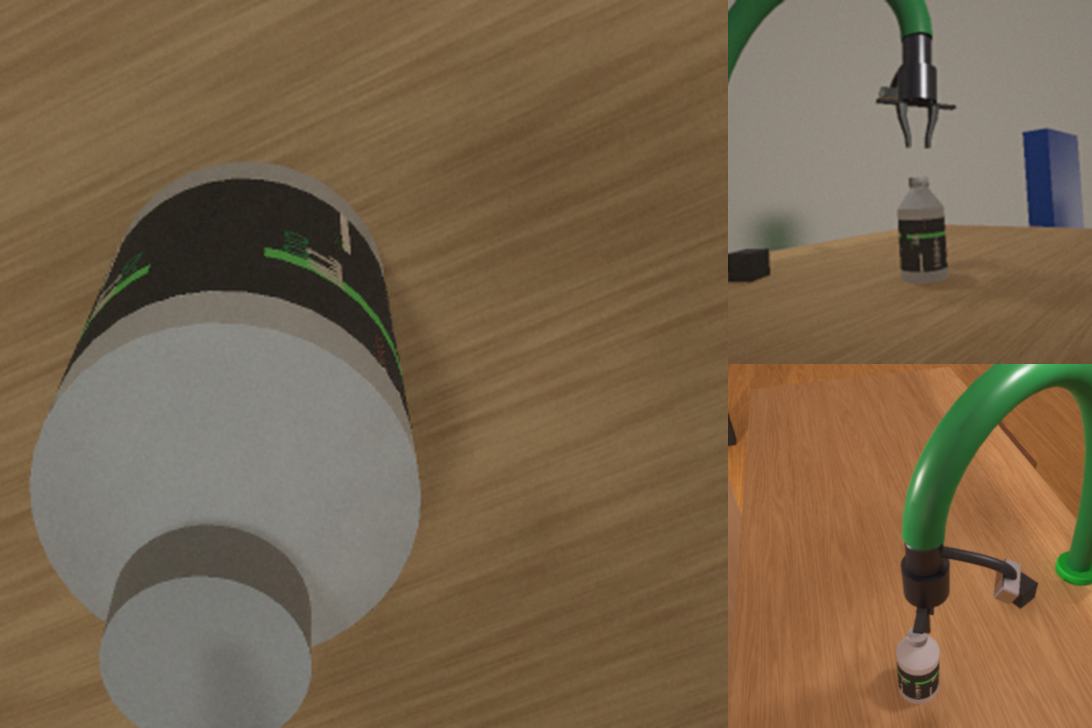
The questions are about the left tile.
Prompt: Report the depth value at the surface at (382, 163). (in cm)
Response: Roughly 28.9 cm.

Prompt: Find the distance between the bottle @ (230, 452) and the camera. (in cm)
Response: 18.5 cm from the camera.

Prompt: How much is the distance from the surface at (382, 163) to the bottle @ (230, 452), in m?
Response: 0.123 m

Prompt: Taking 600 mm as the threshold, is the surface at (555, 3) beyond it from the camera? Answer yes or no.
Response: no

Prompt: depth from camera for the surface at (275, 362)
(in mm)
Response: The surface at (275, 362) sits about 194 mm away.

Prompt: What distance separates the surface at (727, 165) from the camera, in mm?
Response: Roughly 293 mm from the viewpoint.

